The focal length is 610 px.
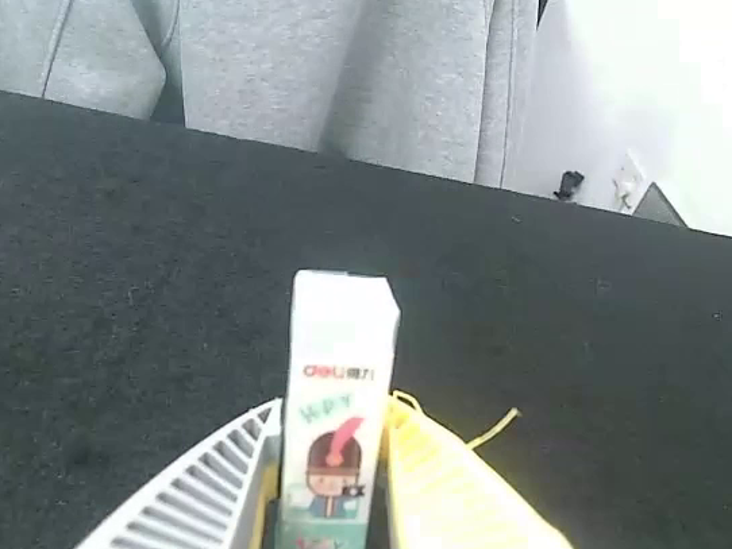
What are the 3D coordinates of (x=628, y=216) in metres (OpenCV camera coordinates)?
(0.192, -0.043, 0.461)

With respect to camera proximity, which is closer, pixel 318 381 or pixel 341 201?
pixel 318 381

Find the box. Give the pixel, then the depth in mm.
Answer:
(330, 426), 112 mm

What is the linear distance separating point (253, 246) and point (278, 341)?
2.89 inches

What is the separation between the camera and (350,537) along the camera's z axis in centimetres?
11.9

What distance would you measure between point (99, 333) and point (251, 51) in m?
0.376

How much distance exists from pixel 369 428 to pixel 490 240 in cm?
29.9

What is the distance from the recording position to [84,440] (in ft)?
0.760

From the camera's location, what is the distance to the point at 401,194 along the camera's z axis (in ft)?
1.381

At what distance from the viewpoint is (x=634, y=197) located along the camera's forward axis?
5.246 ft

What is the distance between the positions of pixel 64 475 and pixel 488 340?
0.206 m

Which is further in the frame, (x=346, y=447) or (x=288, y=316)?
(x=288, y=316)

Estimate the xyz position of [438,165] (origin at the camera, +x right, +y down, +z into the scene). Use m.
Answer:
(0.074, -0.113, 0.636)

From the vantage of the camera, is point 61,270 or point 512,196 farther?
point 512,196

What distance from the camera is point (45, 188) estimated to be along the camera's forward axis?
1.115 ft

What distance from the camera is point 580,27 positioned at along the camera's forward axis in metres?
1.752

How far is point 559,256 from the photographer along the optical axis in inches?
15.75

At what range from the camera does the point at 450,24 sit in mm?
592

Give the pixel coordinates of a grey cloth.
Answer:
(303, 49)
